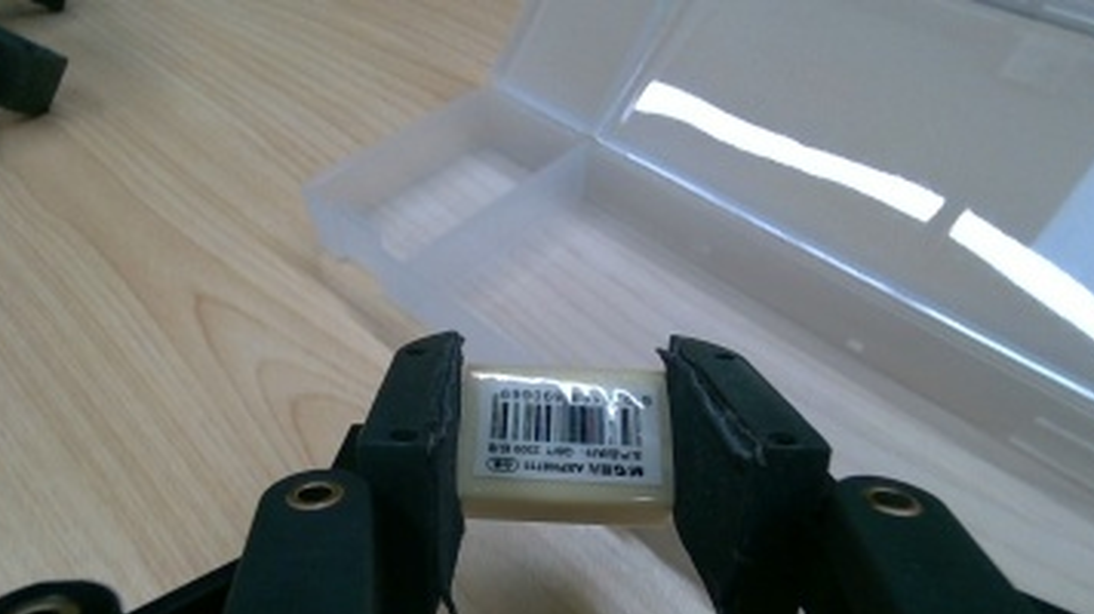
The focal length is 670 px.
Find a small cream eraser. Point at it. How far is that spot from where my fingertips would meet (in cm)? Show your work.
Where the fingertips would meet: at (561, 406), depth ≈ 11.2 cm
Small cream eraser: at (563, 449), depth ≈ 9.3 cm
Ahead = object depth − fingertip depth = 9.3 − 11.2 = -1.9 cm
Right of the fingertips ≈ -0.1 cm
Down from the fingertips ≈ 0.5 cm
Straight-line distance = √(ahead² + right² + down²) = √((-1.9)² + (-0.1)² + 0.5²) = 2.0 cm
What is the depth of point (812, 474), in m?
0.072
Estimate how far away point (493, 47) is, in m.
0.258
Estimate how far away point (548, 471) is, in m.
0.092
